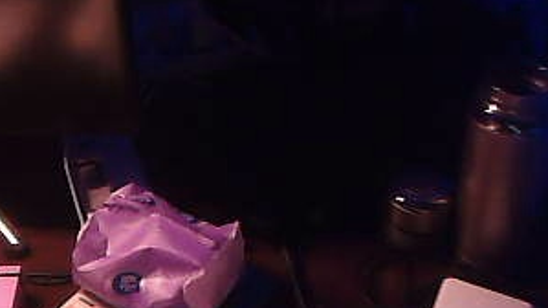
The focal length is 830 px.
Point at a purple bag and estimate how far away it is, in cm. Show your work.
Position in the image: (153, 261)
Opposite edges: (82, 231), (231, 287)
Apparent size = sqrt((231 - 82)**2 + (287 - 231)**2) = 159 px
True size ~ 14.8 cm
Distance from the camera = focal length * true size / apparent size = 830 * 14.8 / 159 = 77.3 cm
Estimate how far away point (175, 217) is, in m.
0.793
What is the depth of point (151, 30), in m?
1.137
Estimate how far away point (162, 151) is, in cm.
98.9
